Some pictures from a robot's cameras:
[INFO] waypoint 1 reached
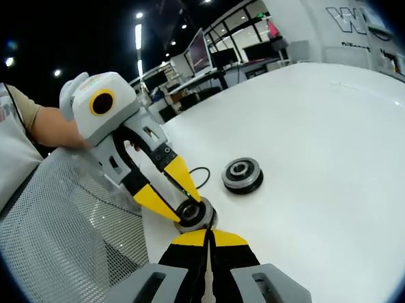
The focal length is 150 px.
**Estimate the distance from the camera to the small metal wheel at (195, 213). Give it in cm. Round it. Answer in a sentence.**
It's about 13cm away.

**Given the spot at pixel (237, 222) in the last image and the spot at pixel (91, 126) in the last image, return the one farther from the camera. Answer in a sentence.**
The spot at pixel (237, 222) in the last image sits farther back.

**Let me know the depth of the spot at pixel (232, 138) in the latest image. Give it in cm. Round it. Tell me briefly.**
Approximately 25cm.

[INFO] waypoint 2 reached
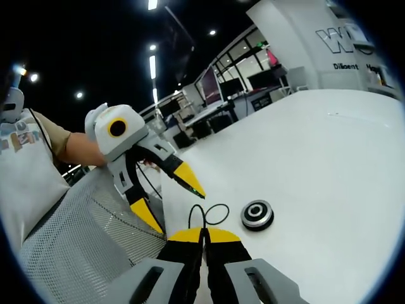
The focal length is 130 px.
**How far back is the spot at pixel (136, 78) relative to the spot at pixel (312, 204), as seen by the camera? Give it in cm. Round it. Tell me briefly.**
246cm more distance.

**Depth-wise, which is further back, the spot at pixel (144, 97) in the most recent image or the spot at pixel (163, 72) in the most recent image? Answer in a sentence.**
The more distant is the spot at pixel (144, 97) in the most recent image.

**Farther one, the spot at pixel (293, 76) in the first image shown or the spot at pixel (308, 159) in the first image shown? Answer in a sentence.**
The more distant is the spot at pixel (293, 76) in the first image shown.

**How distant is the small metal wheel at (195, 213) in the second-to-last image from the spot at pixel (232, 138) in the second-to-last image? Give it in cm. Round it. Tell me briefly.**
Around 16cm.

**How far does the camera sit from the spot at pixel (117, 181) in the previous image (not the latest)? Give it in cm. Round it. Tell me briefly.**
About 13cm.

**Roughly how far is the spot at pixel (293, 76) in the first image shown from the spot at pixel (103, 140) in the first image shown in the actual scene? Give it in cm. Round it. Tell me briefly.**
~65cm

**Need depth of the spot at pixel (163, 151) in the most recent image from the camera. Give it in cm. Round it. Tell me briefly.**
17cm or so.

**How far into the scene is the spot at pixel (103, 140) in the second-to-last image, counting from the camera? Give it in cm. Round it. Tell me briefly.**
12cm or so.

